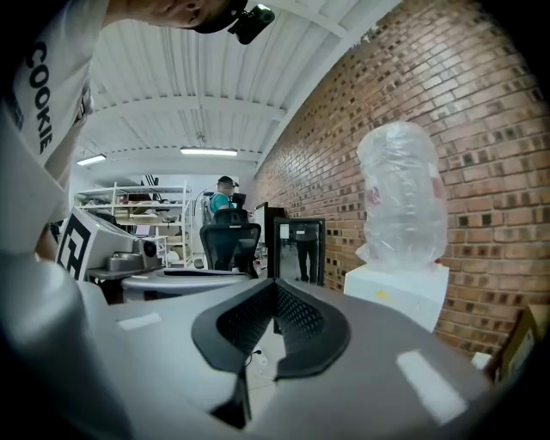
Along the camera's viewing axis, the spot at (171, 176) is 3.1 m out.
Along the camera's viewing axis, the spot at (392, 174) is 0.3 m out.
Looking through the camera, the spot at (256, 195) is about 3.3 m away.
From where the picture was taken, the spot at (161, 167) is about 2.6 m away.
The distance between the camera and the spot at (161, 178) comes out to 3.0 m.
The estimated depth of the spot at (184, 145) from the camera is 2.5 m.
